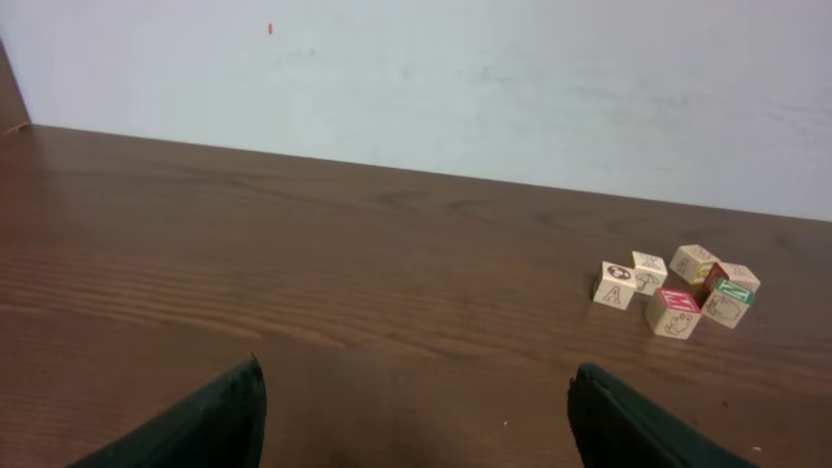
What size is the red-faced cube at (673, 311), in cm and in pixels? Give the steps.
Actual size ≈ 4.2 cm
Endpoints: (668, 337), (678, 290)
Apparent size = sqrt((678 - 668)^2 + (337 - 290)^2) = 48 px
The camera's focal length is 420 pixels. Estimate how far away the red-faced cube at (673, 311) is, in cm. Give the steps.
Distance from the camera = focal length * actual size / apparent size = 420 * 4.2 / 48 = 36.8 cm
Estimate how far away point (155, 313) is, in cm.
32.5
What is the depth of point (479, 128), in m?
0.585
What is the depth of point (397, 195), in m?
0.540
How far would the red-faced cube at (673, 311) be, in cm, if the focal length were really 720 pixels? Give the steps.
Distance from the camera = focal length * actual size / apparent size = 720 * 4.2 / 48 = 63.0 cm
